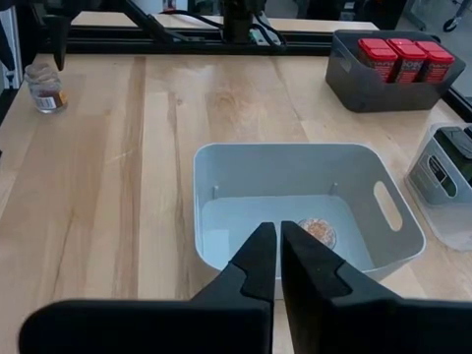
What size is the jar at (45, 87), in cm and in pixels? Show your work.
Actual size ≈ 6.6 cm
Opposite edges: (36, 63), (54, 112)
Size in the image = sqrt((54 - 36)^2 + (112 - 63)^2) = 52 px
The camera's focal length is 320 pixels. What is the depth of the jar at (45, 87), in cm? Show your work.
Depth = focal length * actual size / size in the image = 320 * 6.6 / 52 = 40.6 cm
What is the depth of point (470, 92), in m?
2.33
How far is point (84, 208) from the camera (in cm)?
34.6
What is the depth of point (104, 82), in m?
0.51
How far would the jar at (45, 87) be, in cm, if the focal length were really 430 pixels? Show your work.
Depth = focal length * actual size / size in the image = 430 * 6.6 / 52 = 54.6 cm
